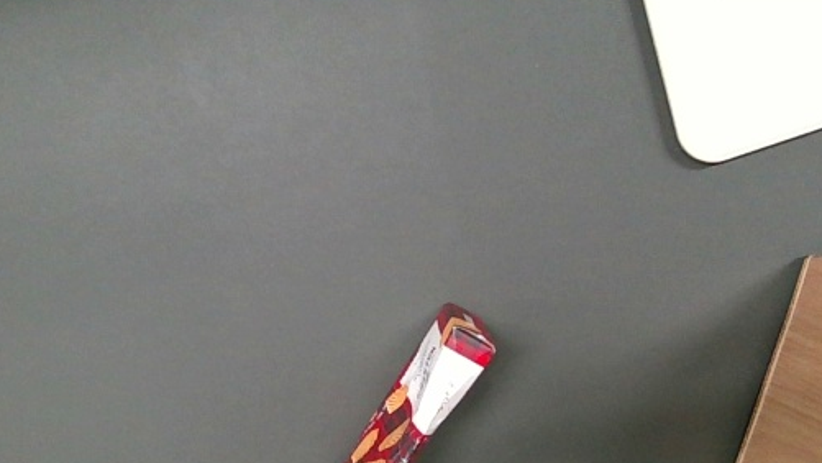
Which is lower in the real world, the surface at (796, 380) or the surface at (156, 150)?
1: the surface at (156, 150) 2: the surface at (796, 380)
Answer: 1
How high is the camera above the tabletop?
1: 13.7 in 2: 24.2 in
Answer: 2
